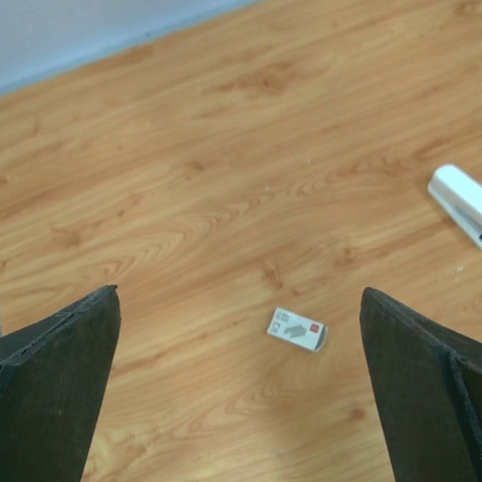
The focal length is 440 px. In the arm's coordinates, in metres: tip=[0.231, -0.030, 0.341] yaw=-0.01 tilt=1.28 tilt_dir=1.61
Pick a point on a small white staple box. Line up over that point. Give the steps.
Small white staple box: at (292, 326)
Going straight down, the gripper lands at: (279, 381)
Error right in the image: about 0.015 m
Error up in the image: about 0.054 m
Image right, in the arm's axes = (cos(yaw), sin(yaw)) = (cos(-0.01), sin(-0.01)) = (1.000, -0.010)
Image up, in the arm's axes = (-sin(yaw), cos(yaw)) = (0.010, 1.000)
Move = error right * image right + error up * image up = 0.015 * (1.000, -0.010) + 0.054 * (0.010, 1.000) = (0.016, 0.054) m
New position = tip + move = (0.231, -0.030) + (0.016, 0.054) = (0.247, 0.024) m
Distance to move = sqrt(0.016^2 + 0.054^2) = 0.056 m
Lined up already (within 0.02 m)? 0.056 >= 0.02, so no
